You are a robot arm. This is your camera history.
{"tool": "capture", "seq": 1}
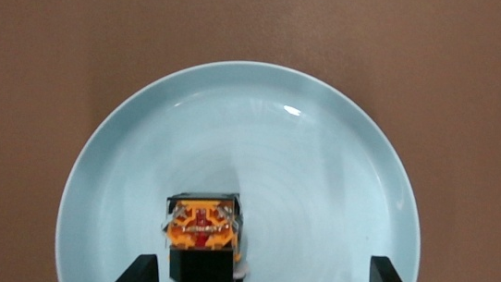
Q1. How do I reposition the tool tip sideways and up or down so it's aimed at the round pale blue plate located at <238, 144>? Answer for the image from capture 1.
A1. Left: 17 millimeters, then up: 56 millimeters.

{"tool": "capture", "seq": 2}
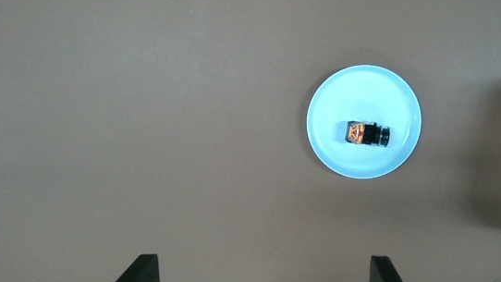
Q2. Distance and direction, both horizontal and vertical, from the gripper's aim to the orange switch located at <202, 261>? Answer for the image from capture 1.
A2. Left: 29 millimeters, then up: 5 millimeters.

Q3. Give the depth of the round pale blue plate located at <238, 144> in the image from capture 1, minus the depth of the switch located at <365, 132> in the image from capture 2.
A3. -370 millimeters.

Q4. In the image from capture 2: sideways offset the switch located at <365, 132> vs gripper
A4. Right: 135 millimeters.

